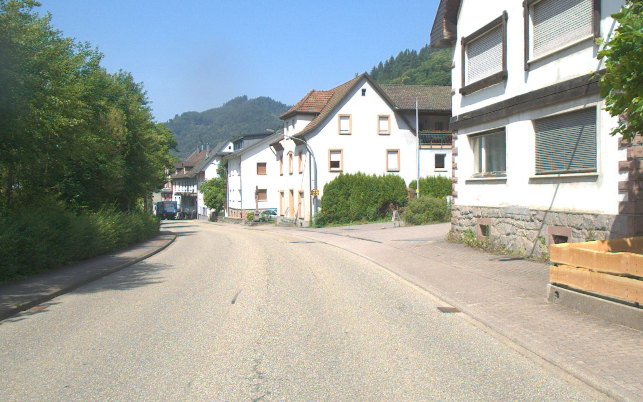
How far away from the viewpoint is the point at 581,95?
1409cm

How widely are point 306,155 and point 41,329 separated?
145 ft

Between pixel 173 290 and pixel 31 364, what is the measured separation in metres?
5.78

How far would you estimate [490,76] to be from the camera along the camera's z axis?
18609 mm

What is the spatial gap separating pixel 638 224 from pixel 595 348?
20.7 ft

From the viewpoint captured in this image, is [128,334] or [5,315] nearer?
[128,334]

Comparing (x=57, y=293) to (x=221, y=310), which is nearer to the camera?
(x=221, y=310)

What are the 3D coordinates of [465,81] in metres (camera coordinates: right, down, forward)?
(4.59, -3.63, 20.84)

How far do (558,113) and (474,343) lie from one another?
30.7ft

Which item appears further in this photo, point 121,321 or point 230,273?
point 230,273

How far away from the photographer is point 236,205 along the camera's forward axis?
7959 cm

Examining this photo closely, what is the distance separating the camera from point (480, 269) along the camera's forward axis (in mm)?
15052

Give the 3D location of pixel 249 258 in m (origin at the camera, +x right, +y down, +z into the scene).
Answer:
(-2.19, 1.67, 20.06)

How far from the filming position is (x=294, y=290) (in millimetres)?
12282

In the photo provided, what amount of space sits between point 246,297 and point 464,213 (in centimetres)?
1162

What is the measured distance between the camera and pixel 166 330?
841 centimetres

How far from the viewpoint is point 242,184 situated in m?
76.5

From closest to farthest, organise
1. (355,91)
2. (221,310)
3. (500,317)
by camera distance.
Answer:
(500,317) < (221,310) < (355,91)

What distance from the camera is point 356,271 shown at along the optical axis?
16.1 meters

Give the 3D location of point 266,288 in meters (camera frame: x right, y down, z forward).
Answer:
(-1.05, 1.60, 12.56)

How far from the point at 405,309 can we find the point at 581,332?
10.1 ft

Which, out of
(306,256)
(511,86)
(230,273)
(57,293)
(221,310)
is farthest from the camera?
(306,256)

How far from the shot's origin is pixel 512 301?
10.2m
